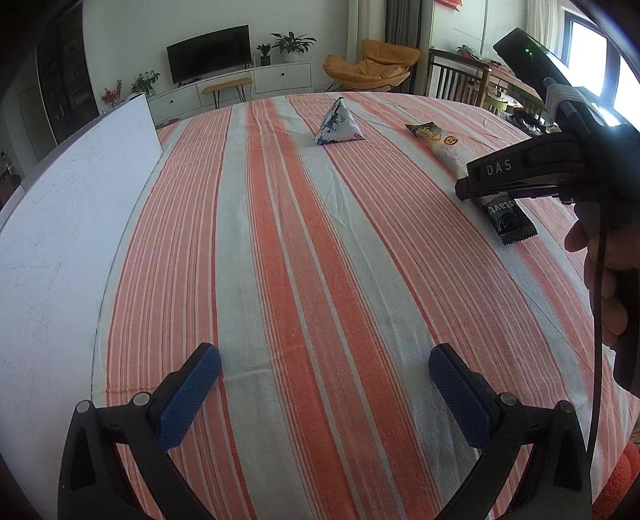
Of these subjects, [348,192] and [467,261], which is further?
[348,192]

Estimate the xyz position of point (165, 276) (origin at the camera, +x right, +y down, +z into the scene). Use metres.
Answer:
(-0.107, 0.001, 0.141)

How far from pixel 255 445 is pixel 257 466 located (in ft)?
0.03

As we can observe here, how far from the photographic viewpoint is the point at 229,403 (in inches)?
3.86

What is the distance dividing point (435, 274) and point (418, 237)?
0.103 ft

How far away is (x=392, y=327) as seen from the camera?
0.12 meters

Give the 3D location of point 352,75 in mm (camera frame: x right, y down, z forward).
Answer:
(210, -1452, 1354)

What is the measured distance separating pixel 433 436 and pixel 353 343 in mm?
61

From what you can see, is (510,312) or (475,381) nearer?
(475,381)

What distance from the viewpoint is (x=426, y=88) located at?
1699 mm

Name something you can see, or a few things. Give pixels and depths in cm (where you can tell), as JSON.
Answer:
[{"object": "white board", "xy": [60, 224]}, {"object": "long packet", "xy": [506, 218], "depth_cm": 15.7}, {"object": "pyramid bag", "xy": [338, 128], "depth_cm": 22.7}]

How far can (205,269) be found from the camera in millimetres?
144

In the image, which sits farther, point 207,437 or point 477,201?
point 477,201

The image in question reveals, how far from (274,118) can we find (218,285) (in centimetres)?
28.5

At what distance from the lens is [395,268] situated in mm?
142

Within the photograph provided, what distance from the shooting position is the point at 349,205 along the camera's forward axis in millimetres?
175

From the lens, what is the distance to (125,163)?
171 mm

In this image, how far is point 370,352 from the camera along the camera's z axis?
0.371 feet
